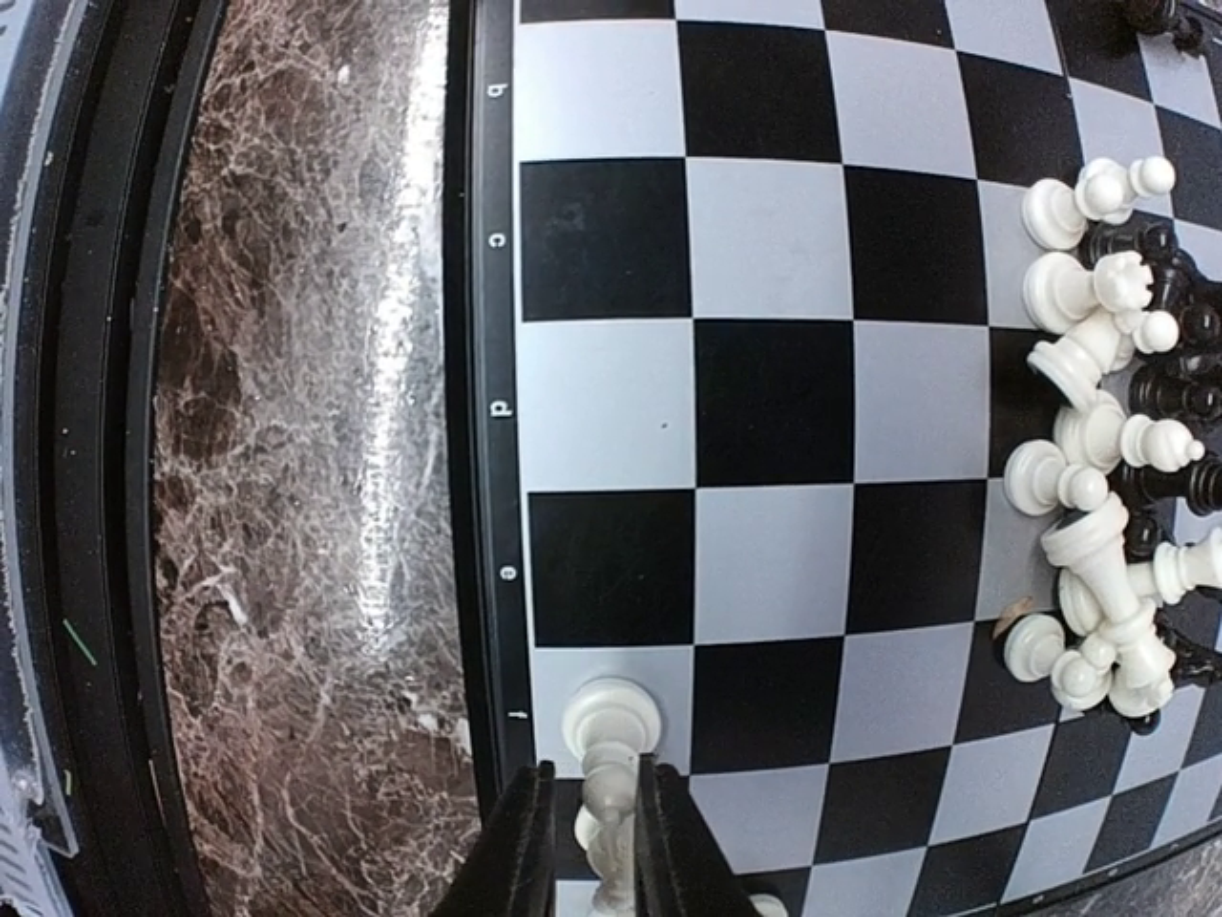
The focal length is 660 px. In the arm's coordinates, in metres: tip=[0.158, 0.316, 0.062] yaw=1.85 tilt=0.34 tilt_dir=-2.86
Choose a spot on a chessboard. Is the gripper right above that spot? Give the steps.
Chessboard: pixel (766, 396)
Spot straight below the gripper: (596, 777)
Error right in the image ≈ 0.032 m
Error up in the image ≈ 0.061 m
Image right, in the arm's axes = (cos(yaw), sin(yaw)) = (cos(1.85), sin(1.85)) = (-0.276, 0.961)
Image up, in the arm's axes = (-sin(yaw), cos(yaw)) = (-0.961, -0.276)
Move = error right × image right + error up × image up = 0.032 × (-0.276, 0.961) + 0.061 × (-0.961, -0.276) = (-0.067, 0.014) m
Target = tip + move = (0.158, 0.316) + (-0.067, 0.014) = (0.091, 0.330) m
Length of the move = √((-0.067)² + 0.014²) = 0.068 m
Lined up (within 0.02 m)? 0.068 ≥ 0.02, so no
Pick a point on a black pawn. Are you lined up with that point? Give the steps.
Black pawn: pixel (1156, 392)
Spot straight below the gripper: (596, 777)
Error right in the image ≈ 0.125 m
Error up in the image ≈ 0.065 m
Image right, in the arm's axes = (cos(yaw), sin(yaw)) = (cos(1.85), sin(1.85)) = (-0.276, 0.961)
Image up, in the arm's axes = (-sin(yaw), cos(yaw)) = (-0.961, -0.276)
Move = error right × image right + error up × image up = 0.125 × (-0.276, 0.961) + 0.065 × (-0.961, -0.276) = (-0.097, 0.102) m
Target = tip + move = (0.158, 0.316) + (-0.097, 0.102) = (0.061, 0.418) m
Length of the move = √((-0.097)² + 0.102²) = 0.141 m
Lined up (within 0.02 m)? 0.141 ≥ 0.02, so no
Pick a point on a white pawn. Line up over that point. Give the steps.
White pawn: pixel (1041, 482)
Spot straight below the gripper: (596, 777)
Error right in the image ≈ 0.090 m
Error up in the image ≈ 0.045 m
Image right, in the arm's axes = (cos(yaw), sin(yaw)) = (cos(1.85), sin(1.85)) = (-0.276, 0.961)
Image up, in the arm's axes = (-sin(yaw), cos(yaw)) = (-0.961, -0.276)
Move = error right × image right + error up × image up = 0.090 × (-0.276, 0.961) + 0.045 × (-0.961, -0.276) = (-0.068, 0.074) m
Target = tip + move = (0.158, 0.316) + (-0.068, 0.074) = (0.090, 0.390) m
Length of the move = √((-0.068)² + 0.074²) = 0.100 m
Already lined up (within 0.02 m)? 0.100 ≥ 0.02, so no
